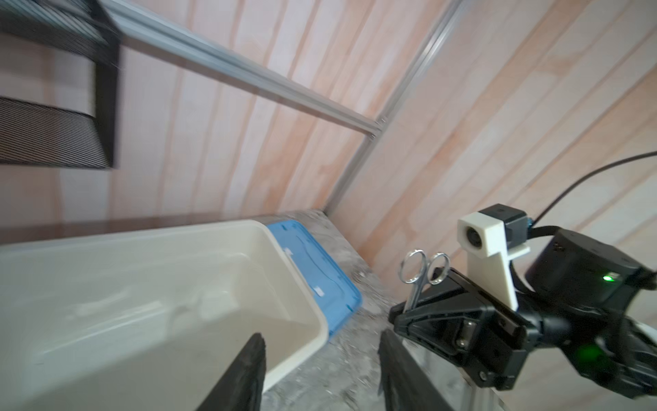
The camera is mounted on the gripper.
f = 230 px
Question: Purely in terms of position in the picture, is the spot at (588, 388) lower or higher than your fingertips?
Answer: In the picture, the spot at (588, 388) appears lower than the fingertips.

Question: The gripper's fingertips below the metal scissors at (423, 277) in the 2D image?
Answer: Yes.

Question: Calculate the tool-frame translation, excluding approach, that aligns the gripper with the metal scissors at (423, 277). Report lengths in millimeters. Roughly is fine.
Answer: Aligning the claw with the metal scissors at (423, 277) in the end effector's frame takes 96 mm to the right and 58 mm down.

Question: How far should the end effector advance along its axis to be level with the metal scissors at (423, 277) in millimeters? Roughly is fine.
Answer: It's 102 mm.

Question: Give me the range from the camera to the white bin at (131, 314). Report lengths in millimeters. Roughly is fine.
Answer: That's 364 mm.

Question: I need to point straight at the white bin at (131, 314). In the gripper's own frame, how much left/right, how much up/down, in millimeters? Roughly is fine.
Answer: Aligning the claw with the white bin at (131, 314) in the gripper's frame takes 299 mm to the left and 211 mm down.

